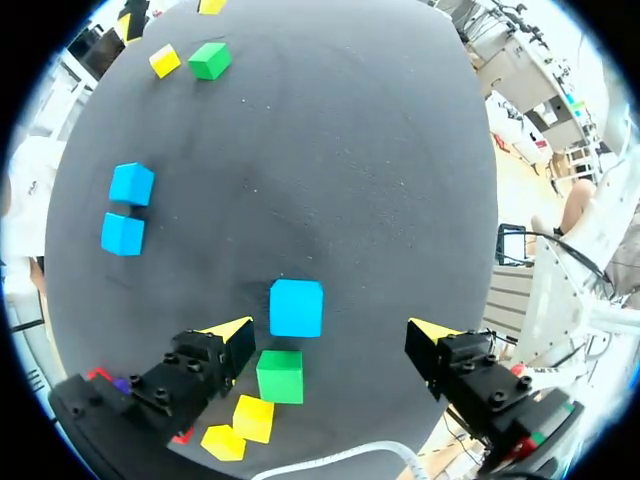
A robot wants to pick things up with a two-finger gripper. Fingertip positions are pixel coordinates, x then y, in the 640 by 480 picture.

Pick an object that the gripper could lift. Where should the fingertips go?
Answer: [[258, 302], [334, 304]]

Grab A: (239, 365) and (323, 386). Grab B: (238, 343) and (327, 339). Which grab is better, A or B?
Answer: A

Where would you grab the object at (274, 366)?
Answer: [[249, 368], [317, 370]]

